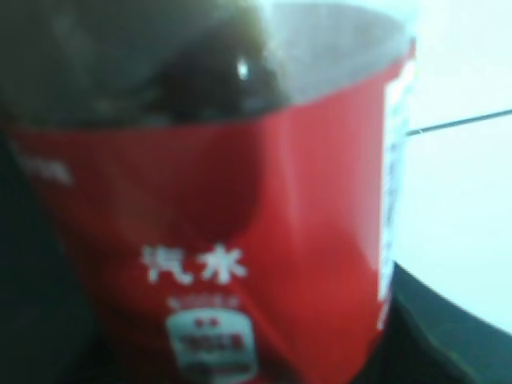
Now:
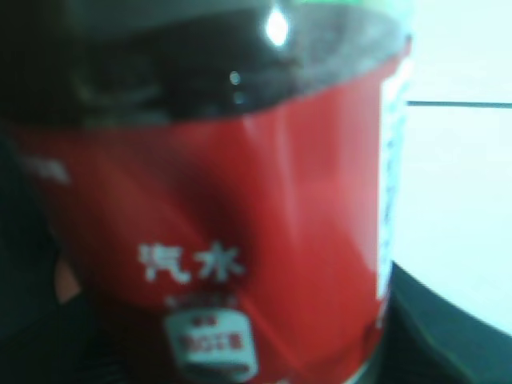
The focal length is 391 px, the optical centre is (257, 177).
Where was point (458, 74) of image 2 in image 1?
[496, 84]
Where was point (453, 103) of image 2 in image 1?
[499, 114]
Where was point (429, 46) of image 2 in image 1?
[457, 65]
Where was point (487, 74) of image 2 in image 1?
out of view
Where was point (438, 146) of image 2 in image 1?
[496, 159]
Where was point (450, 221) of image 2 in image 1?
out of view
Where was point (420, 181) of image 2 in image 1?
[487, 199]
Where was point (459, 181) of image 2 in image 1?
out of view
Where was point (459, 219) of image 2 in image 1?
out of view
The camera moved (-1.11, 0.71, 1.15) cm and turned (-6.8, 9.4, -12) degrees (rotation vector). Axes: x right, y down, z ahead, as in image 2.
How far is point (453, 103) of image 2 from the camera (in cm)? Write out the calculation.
Match in image 1: (499, 114)
Lens distortion: small
With the camera's turn undone = (499, 114) rotated by (6.8, -9.4, 12) degrees = (433, 115)
Parallax in x = 433 - 453 = -20 px
Pixels from centre = 433 - 257 = 176 px
Depth = (focal length * move right - pixels from centre * move ahead) / parallax = (391 * (-1.11) - 176 * 1.15) / (-20) = (-434.01 - 202.4) / (-20) = -636.41 / (-20) = 31.8 cm
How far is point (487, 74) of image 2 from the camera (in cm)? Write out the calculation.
Match in image 1: out of view, so can't triangulate
Estimated depth ~ 30.3 cm
